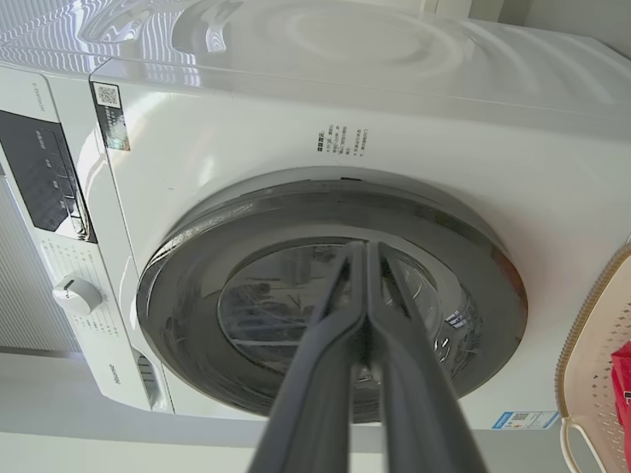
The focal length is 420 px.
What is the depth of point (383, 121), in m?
0.387
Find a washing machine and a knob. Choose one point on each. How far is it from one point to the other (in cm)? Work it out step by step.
Washing machine: pixel (237, 127), depth ≈ 39.2 cm
Knob: pixel (77, 296), depth ≈ 52.8 cm
Offset across the image ≈ 30.9 cm
Depth offset = 52.8 − 39.2 = 13.6 cm
Total distance = √(offset across the image² + depth offset²) = √(30.9² + 13.6²) = 33.8 cm
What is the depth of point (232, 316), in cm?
55.2
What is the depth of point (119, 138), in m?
0.403
